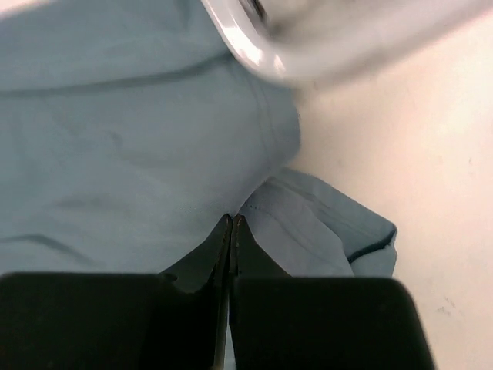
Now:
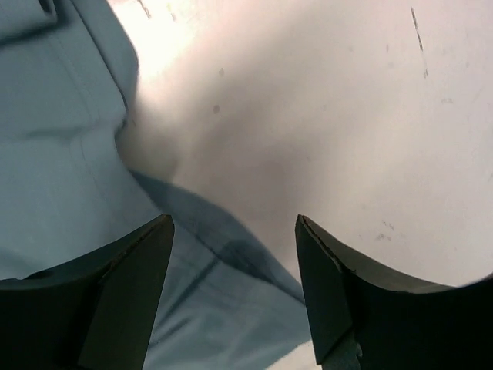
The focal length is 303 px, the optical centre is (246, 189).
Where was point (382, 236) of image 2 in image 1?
[442, 308]
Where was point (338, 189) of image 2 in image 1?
[410, 260]
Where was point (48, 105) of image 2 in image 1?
[216, 164]
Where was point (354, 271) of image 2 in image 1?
on the gripper
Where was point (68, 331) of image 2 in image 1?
on the gripper
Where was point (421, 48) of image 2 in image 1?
out of view
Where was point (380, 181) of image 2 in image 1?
[447, 261]
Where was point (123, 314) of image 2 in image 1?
on the gripper
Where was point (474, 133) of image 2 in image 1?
out of view
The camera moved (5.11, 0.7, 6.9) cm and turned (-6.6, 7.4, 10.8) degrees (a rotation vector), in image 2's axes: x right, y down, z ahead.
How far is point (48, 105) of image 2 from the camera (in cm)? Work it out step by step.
In image 1: (216, 164)
Lens distortion: small
Without the rotation = (216, 164) rotated by (6.6, -7.4, -10.8) degrees = (167, 138)
Parallax in x = 167 - 48 = 119 px
Pixels from centre = 167 - 246 = -79 px
Depth = (focal length · move right - pixels from centre · move ahead) / parallax = (303 · 5.11 - (-79) · 6.9) / 119 = (1548.33 - (-545.1)) / 119 = 2093.43 / 119 = 17.6 cm
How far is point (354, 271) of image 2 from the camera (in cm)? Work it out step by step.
In image 1: it moves with the camera, so can't triangulate
Depth by eye ≈ 8.1 cm
